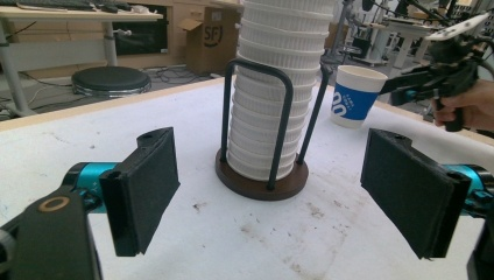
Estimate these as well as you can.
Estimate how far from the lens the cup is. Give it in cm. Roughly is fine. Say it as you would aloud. Thirty-nine centimetres.
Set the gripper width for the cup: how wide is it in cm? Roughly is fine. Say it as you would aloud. Six centimetres.
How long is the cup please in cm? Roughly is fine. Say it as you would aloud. Eleven centimetres.
